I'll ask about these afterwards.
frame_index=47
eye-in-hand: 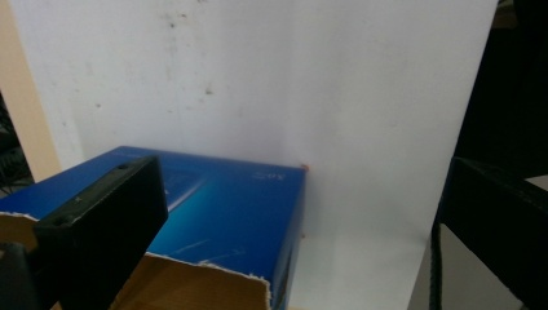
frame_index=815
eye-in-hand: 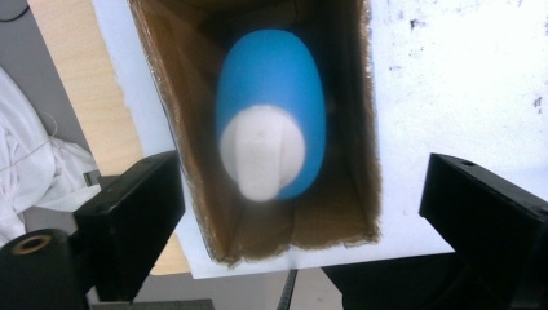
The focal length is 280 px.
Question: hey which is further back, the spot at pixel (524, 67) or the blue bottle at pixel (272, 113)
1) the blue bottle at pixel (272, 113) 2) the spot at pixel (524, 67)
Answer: 2

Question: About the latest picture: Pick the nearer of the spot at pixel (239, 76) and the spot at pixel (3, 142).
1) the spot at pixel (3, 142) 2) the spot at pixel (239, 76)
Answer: 2

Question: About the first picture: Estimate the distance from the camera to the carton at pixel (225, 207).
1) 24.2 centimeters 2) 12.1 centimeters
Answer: 1

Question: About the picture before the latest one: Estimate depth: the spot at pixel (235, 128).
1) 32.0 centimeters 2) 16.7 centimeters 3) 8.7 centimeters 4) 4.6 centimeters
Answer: 1

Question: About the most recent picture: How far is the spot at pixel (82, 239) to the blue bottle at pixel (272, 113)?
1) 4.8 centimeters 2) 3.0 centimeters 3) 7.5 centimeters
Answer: 3

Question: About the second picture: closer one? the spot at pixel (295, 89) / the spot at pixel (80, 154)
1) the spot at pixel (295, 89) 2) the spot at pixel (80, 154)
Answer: 1

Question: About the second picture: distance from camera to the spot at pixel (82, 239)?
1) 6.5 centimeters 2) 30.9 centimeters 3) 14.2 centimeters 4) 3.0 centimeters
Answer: 1

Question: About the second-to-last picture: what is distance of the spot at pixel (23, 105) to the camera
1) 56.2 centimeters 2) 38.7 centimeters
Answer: 2

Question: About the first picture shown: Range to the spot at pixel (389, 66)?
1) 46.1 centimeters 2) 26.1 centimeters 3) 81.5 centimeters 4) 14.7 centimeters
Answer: 2

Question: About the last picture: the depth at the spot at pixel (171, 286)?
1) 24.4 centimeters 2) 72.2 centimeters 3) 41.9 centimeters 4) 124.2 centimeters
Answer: 4

